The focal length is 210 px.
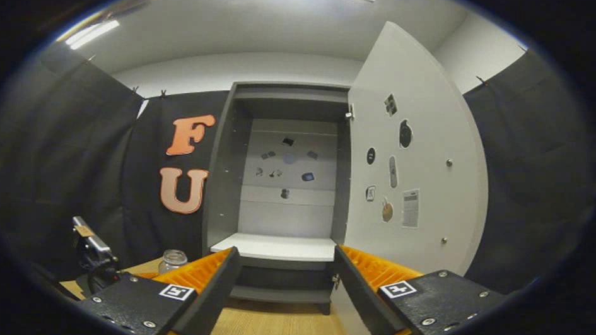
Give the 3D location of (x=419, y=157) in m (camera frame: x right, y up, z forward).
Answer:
(0.151, 0.015, 0.217)

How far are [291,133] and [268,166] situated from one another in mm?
192

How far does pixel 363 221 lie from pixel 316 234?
44.5 centimetres

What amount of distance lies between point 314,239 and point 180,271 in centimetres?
72.0

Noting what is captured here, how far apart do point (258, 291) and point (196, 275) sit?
0.592 metres

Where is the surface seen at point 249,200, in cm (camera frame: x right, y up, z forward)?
(-19.8, -15.2, 79.5)

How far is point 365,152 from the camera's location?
1.391 ft

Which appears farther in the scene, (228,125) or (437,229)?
(228,125)

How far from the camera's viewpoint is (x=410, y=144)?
0.793ft

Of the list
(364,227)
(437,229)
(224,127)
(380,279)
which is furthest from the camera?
(224,127)

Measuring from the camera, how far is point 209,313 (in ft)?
0.222

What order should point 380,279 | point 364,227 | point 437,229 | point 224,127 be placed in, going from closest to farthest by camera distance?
1. point 380,279
2. point 437,229
3. point 364,227
4. point 224,127

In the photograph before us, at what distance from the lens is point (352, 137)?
529 millimetres

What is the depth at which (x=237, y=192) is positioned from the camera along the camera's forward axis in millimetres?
735

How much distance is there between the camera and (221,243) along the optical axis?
54.7cm

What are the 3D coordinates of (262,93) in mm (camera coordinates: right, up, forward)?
(-113, 275, 605)

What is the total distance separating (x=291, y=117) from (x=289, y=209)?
435 mm

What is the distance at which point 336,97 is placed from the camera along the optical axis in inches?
23.91

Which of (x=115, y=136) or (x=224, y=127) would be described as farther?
(x=115, y=136)

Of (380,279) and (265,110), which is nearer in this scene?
(380,279)

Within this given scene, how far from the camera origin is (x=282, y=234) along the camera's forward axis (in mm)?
782

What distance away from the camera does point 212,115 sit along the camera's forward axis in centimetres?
105.0

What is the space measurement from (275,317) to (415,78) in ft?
2.614
